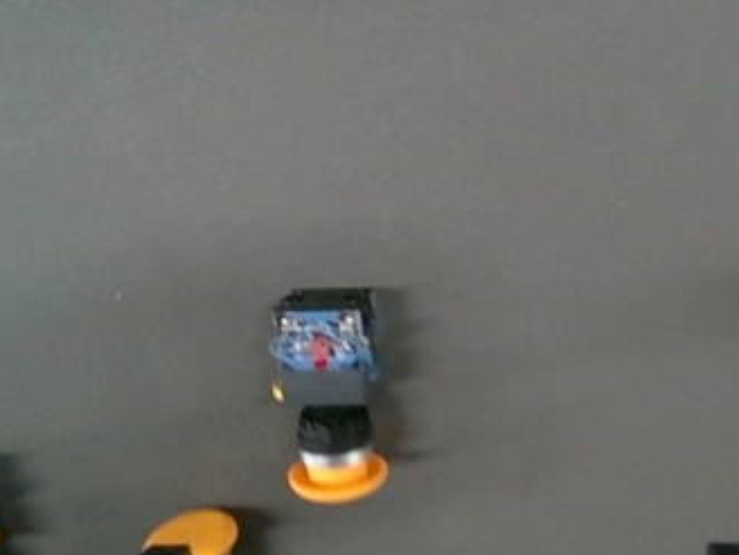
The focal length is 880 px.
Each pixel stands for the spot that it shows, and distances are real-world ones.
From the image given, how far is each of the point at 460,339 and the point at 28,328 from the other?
18.0 centimetres

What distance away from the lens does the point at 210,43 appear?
335 mm

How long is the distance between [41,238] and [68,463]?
10.2cm

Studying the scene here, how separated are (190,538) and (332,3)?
0.227 metres

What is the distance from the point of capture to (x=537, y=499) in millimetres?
372

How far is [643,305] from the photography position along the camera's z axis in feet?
1.109

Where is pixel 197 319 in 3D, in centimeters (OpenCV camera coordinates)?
(-6.9, 1.7, 37.0)

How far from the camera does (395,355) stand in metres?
0.362

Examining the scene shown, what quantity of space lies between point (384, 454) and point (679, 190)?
16.5cm

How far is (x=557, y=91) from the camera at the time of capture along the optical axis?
319 mm

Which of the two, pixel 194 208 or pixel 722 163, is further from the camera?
pixel 194 208

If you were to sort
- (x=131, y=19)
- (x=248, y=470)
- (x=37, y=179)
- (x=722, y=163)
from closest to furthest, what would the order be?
(x=722, y=163)
(x=131, y=19)
(x=37, y=179)
(x=248, y=470)

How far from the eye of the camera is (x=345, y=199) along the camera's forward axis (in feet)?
1.132

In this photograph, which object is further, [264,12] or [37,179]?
[37,179]

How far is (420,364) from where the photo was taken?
361mm

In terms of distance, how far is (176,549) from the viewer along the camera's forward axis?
152 millimetres

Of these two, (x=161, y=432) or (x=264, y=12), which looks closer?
(x=264, y=12)

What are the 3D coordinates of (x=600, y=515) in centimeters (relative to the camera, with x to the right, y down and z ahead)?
(10.0, 10.3, 36.9)

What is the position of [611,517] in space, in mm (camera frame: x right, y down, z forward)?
(105, 104, 369)

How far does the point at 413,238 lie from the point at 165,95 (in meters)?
0.108

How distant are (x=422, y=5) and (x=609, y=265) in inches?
4.80

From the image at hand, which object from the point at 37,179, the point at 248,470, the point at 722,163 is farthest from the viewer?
the point at 248,470

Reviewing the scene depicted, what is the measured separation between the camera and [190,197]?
0.355 metres
